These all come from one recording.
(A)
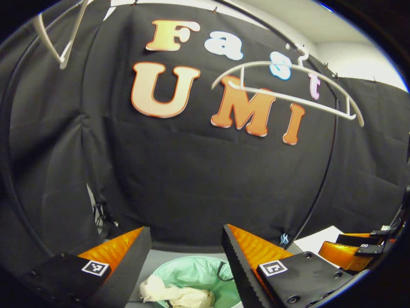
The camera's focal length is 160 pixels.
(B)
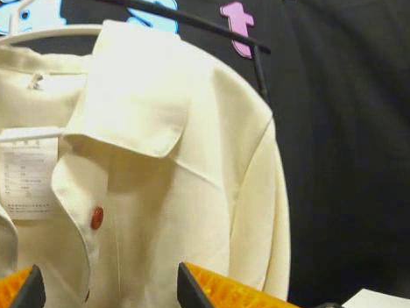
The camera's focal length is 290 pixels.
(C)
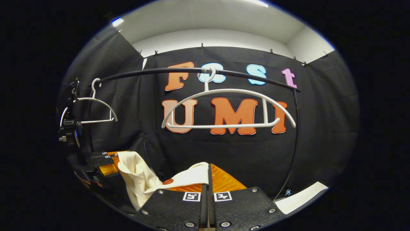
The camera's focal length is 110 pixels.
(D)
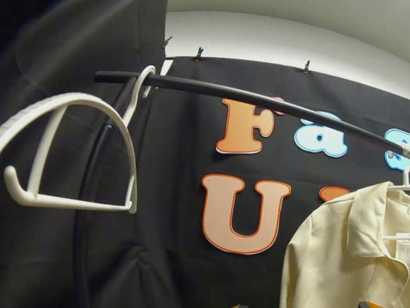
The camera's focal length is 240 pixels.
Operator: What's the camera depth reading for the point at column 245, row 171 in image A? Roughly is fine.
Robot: 835 mm.
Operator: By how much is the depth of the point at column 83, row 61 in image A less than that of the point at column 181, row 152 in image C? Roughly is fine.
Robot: 381 mm.
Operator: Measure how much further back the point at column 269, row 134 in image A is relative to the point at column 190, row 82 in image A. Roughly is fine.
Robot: 128 mm.
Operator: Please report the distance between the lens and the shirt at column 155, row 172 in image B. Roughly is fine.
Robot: 189 mm.
